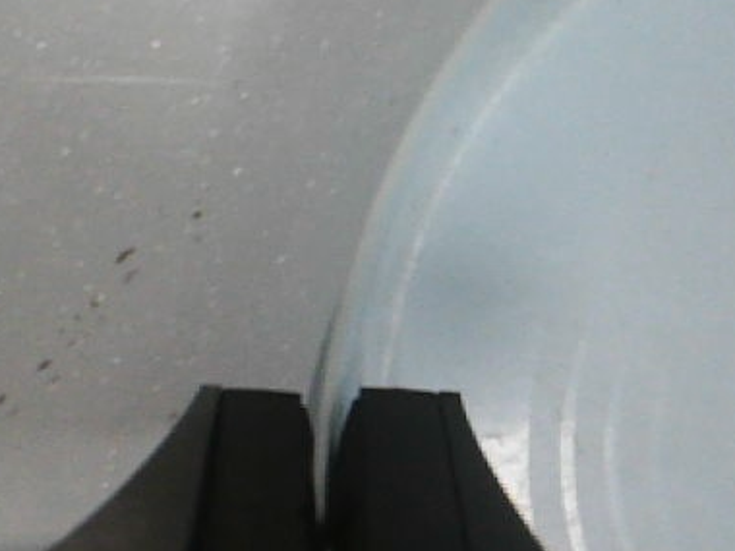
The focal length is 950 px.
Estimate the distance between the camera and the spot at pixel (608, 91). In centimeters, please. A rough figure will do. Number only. 13
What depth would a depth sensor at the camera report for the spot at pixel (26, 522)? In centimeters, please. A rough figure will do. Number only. 13
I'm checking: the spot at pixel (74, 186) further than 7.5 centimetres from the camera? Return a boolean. true
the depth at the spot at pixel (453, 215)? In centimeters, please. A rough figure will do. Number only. 13
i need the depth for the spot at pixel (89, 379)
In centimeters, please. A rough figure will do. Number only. 13
